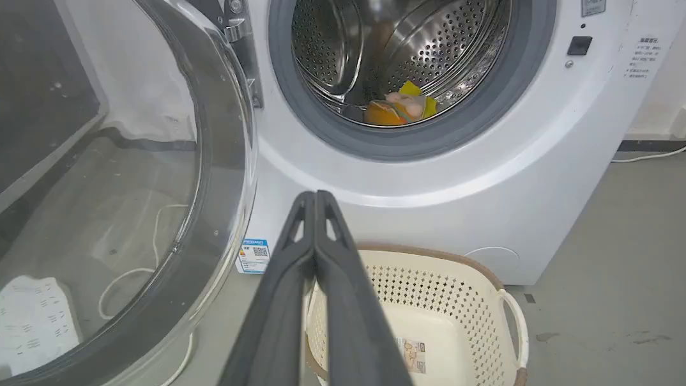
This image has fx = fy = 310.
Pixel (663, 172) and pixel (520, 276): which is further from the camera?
pixel (663, 172)
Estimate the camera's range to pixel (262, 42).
0.383 m
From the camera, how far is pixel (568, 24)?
0.361 m
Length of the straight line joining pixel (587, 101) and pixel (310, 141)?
0.371 m
